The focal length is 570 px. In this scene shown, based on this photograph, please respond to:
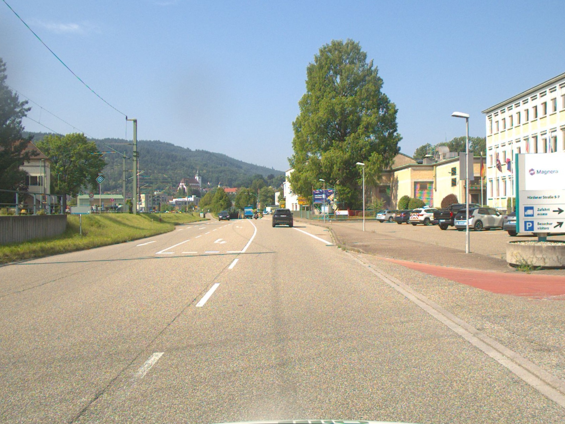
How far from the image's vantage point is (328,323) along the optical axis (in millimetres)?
7929

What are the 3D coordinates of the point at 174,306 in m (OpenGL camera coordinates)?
(-1.74, -1.45, -9.27)

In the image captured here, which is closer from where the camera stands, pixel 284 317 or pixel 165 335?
pixel 165 335

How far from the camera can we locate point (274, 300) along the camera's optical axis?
9.82 m

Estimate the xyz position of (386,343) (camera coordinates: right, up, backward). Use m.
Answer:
(1.22, -1.48, -6.69)

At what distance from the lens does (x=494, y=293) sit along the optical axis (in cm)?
1034

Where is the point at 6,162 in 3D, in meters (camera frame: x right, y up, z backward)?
(-28.80, 4.91, -60.05)

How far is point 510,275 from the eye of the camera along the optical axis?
13.1m

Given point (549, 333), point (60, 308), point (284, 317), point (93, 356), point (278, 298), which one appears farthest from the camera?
point (278, 298)

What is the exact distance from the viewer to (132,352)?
621 centimetres

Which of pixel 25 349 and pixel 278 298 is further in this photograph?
pixel 278 298

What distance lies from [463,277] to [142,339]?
8.47 m

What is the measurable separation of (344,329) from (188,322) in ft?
7.11

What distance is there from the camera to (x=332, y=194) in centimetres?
7620

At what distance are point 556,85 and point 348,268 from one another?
40478 mm

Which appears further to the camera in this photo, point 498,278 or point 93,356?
point 498,278

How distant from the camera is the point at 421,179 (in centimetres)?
7573

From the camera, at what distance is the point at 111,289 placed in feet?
37.2

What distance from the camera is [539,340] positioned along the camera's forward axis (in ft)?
22.2

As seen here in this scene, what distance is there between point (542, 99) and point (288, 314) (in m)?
49.3

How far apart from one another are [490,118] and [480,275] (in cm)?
5337

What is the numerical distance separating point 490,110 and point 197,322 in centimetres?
5984

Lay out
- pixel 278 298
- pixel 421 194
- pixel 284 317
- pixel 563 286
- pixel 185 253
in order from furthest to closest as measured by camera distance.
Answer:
pixel 421 194 → pixel 185 253 → pixel 563 286 → pixel 278 298 → pixel 284 317
